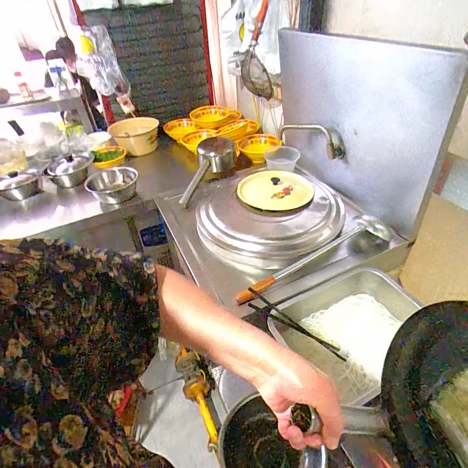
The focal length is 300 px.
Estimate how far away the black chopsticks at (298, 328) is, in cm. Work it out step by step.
Endpoints: (249, 291), (347, 360)
Actual size ≈ 29.3 cm
Size in the image = sqrt((347 - 249)^2 + (360 - 291)^2) = 120 px
Depth = focal length * actual size / size in the image = 300 * 29.3 / 120 = 73.2 cm
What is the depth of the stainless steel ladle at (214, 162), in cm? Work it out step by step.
Endpoints: (179, 202), (236, 155)
Actual size ≈ 29.7 cm
Size in the image = sqrt((236 - 179)^2 + (202 - 155)^2) = 74 px
Depth = focal length * actual size / size in the image = 300 * 29.7 / 74 = 120.4 cm
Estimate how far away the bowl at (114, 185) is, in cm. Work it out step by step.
Endpoints: (84, 185), (136, 185)
Actual size ≈ 20.9 cm
Size in the image = 136 - 84 = 52 px
Depth = focal length * actual size / size in the image = 300 * 20.9 / 52 = 120.6 cm
